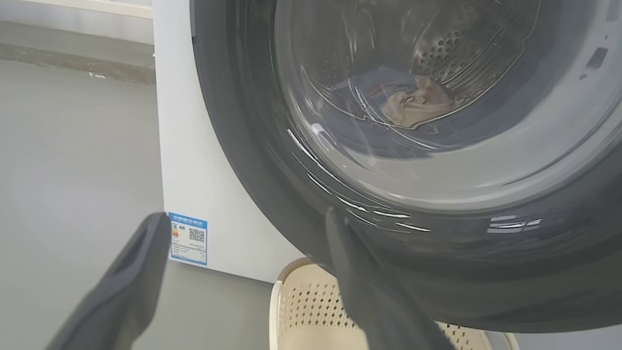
I need to know which of the spot at pixel (335,128) and the spot at pixel (125,114) is farther from the camera.
a. the spot at pixel (335,128) b. the spot at pixel (125,114)
Answer: b. the spot at pixel (125,114)
When you look at this picture and think about how far things are from the camera, which would you say is nearer, the spot at pixel (249,2) or the spot at pixel (119,222)?
a. the spot at pixel (119,222) b. the spot at pixel (249,2)
Answer: b. the spot at pixel (249,2)
The spot at pixel (125,114) to the spot at pixel (249,2), how far?
a. 334 cm b. 81 cm c. 165 cm
Answer: b. 81 cm
Let me know the depth of the spot at pixel (592,21).
a. 78 cm b. 38 cm
Answer: b. 38 cm
I'd like to know the distance between the spot at pixel (335,128) and the spot at pixel (180,229).
a. 30 cm b. 45 cm
Answer: a. 30 cm
Are the camera and the spot at pixel (17,155) separated by more than 40 cm?
a. No b. Yes
Answer: b. Yes
Please estimate how far the spot at pixel (17,155) lies from the spot at pixel (119,222).
a. 129 cm b. 55 cm c. 36 cm d. 85 cm
Answer: c. 36 cm
